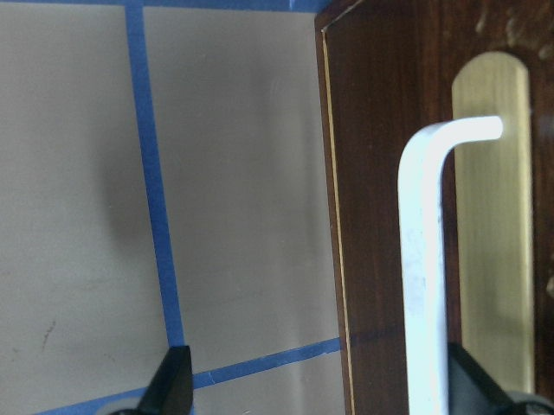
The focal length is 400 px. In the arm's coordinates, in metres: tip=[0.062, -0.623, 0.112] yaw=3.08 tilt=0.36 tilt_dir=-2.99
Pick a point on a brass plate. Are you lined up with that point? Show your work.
Brass plate: at (492, 215)
Where the gripper would land: (239, 289)
Gap right in the picture ≈ 0.058 m
Gap up in the picture ≈ 0.055 m
Picture right, in the arm's axes = (cos(yaw), sin(yaw)) = (cos(3.08), sin(3.08)) = (-0.998, 0.062)
Picture up, in the arm's axes = (-sin(yaw), cos(yaw)) = (-0.062, -0.998)
Move = gap right × picture right + gap up × picture up = 0.058 × (-0.998, 0.062) + 0.055 × (-0.062, -0.998) = (-0.061, -0.051) m
New position = tip + move = (0.062, -0.623) + (-0.061, -0.051) = (0.001, -0.674) m
Distance to move = √((-0.061)² + (-0.051)²) = 0.080 m
Lined up (within 0.02 m)? 0.080 ≥ 0.02, so no
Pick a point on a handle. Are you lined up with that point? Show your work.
Handle: at (420, 259)
Where the gripper would land: (239, 289)
Gap right in the picture ≈ 0.026 m
Gap up in the picture ≈ 0.041 m
Picture right, in the arm's axes = (cos(yaw), sin(yaw)) = (cos(3.08), sin(3.08)) = (-0.998, 0.062)
Picture up, in the arm's axes = (-sin(yaw), cos(yaw)) = (-0.062, -0.998)
Move = gap right × picture right + gap up × picture up = 0.026 × (-0.998, 0.062) + 0.041 × (-0.062, -0.998) = (-0.028, -0.039) m
New position = tip + move = (0.062, -0.623) + (-0.028, -0.039) = (0.034, -0.662) m
Distance to move = √((-0.028)² + (-0.039)²) = 0.048 m
Lined up (within 0.02 m)? 0.048 ≥ 0.02, so no
